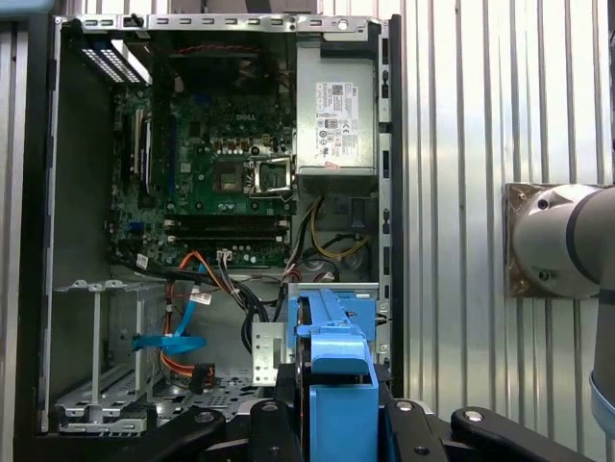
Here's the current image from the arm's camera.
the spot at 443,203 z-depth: 53.5 centimeters
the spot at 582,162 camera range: 53.9 centimeters
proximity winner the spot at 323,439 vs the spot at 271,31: the spot at 323,439
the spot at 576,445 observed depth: 52.3 centimeters
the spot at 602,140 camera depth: 54.0 centimeters
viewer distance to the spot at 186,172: 51.4 centimeters
